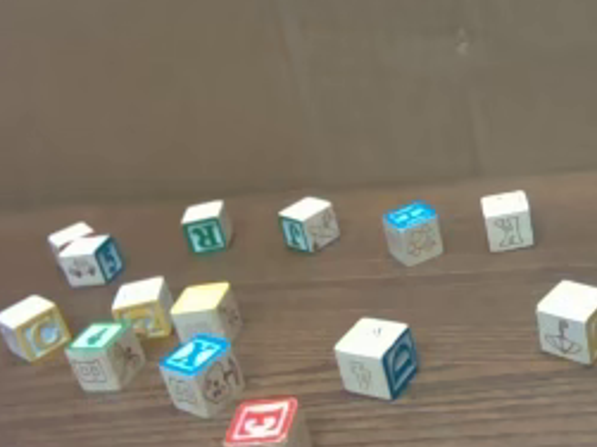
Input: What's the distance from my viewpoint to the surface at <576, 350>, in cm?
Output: 38 centimeters.
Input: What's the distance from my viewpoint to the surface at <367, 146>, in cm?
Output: 67 centimeters.
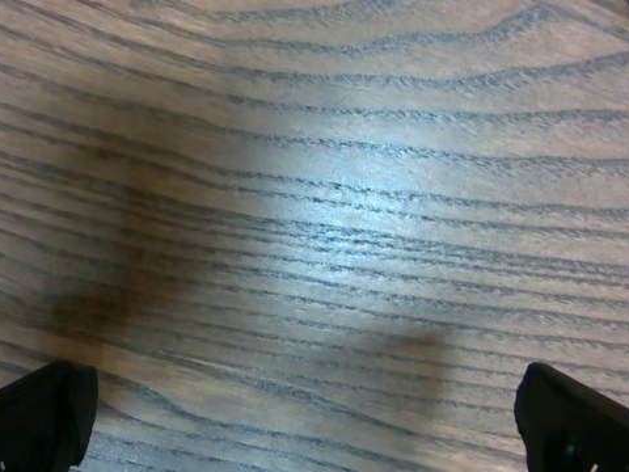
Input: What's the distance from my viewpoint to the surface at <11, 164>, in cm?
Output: 10 centimeters.
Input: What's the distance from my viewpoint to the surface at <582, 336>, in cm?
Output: 13 centimeters.
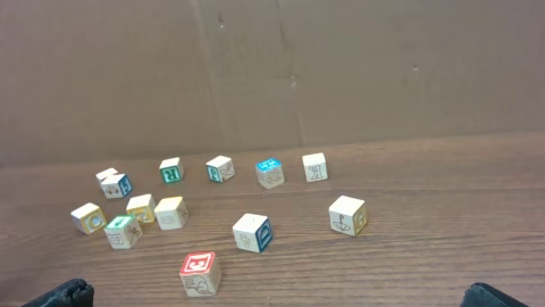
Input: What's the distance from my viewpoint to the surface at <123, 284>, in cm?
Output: 40 centimeters.
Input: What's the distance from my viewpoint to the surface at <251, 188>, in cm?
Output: 55 centimeters.
